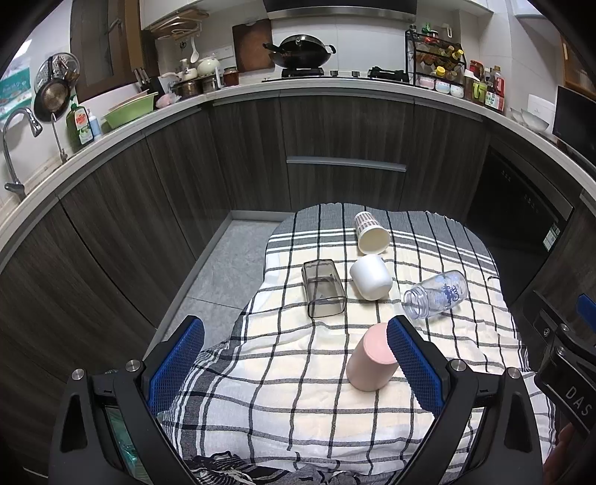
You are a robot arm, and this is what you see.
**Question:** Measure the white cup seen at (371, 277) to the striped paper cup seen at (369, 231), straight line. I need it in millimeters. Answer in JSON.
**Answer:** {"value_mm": 117}

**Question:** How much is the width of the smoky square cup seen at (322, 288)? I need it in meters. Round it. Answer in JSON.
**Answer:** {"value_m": 0.07}

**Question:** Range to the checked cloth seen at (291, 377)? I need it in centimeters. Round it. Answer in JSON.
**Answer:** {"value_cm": 32}

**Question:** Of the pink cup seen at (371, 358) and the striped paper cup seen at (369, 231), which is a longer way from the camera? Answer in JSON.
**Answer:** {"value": "striped paper cup"}

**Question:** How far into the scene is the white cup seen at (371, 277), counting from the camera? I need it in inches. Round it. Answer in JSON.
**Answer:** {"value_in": 15}

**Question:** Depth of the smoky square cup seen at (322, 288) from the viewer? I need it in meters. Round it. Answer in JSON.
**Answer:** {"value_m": 0.43}

